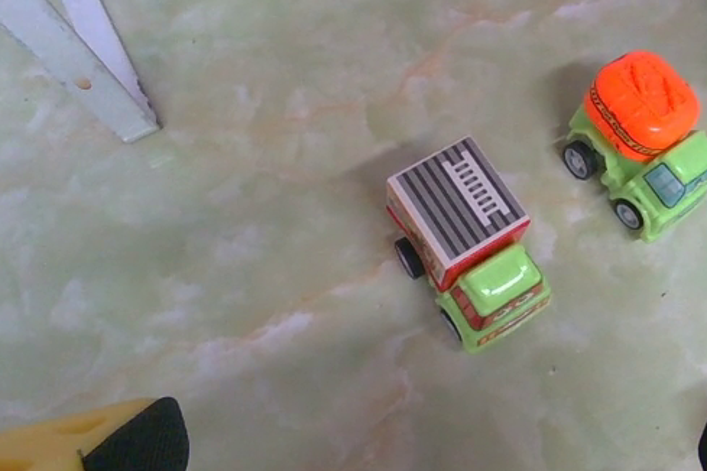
> From the white shelf leg at pixel x=46, y=32, is the gripper toward the right or left edge of the image?
right
> To put the white shelf leg at pixel x=46, y=32 where the grey-topped car at pixel x=469, y=239 is, should it go right or left in the photo?
right
> Does pushing the gripper 5cm ahead make its fingertips overshoot the white shelf leg at pixel x=46, y=32? Write 1 for yes and 0 for no.
0
